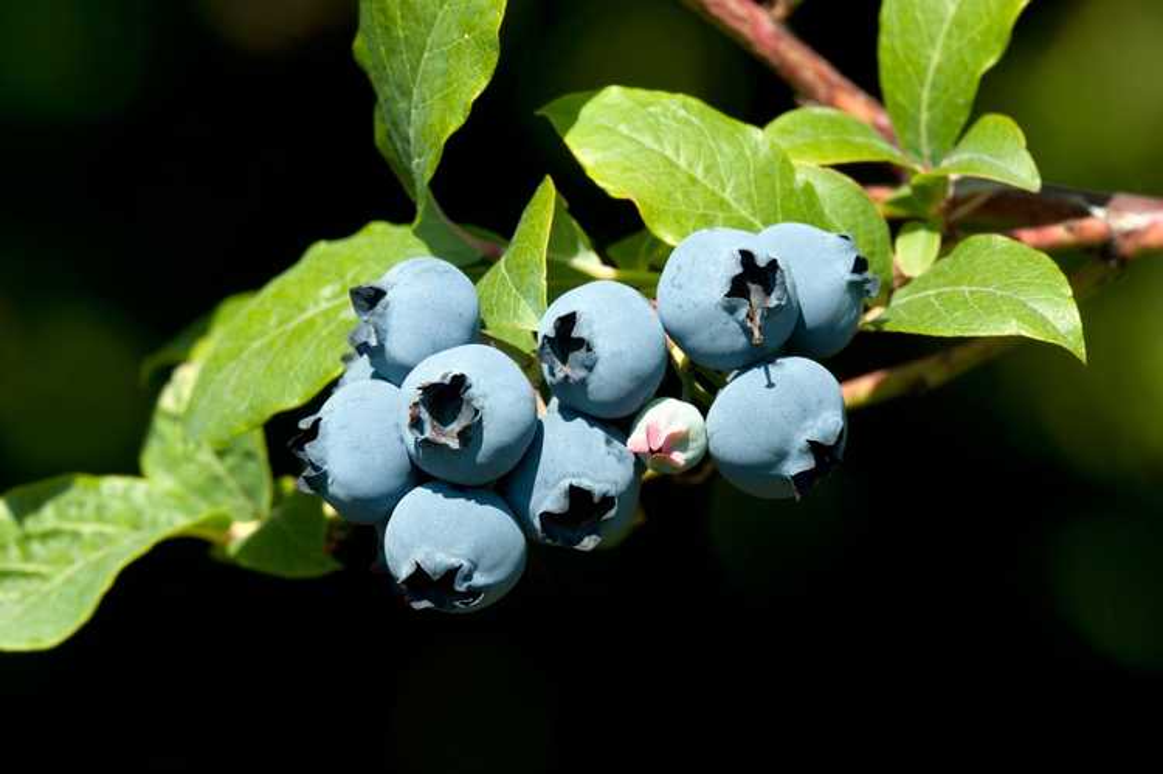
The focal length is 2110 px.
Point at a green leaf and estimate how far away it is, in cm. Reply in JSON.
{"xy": [678, 162], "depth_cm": 25.8}
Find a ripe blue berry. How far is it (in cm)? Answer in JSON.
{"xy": [574, 481], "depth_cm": 21.9}
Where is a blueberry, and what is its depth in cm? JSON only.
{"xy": [726, 298], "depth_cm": 21.8}
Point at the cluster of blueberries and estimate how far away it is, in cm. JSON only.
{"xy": [600, 368], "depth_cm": 21.8}
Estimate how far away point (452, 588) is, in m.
0.222
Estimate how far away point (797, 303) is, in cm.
22.5
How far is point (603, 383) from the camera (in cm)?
21.9
